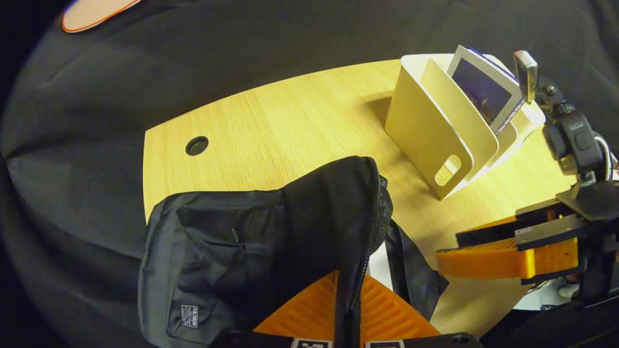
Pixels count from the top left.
How far is the pale bookshelf at (429, 126) from where the picture was taken? Round it. ~36 cm
What's the distance between the pale bookshelf at (429, 126) and the spot at pixel (172, 169)? Round it. ~54 cm
what depth is the spot at pixel (415, 40) at
Round it. ~60 cm
From the camera, how far is the spot at pixel (275, 210)? Round it. ~34 cm
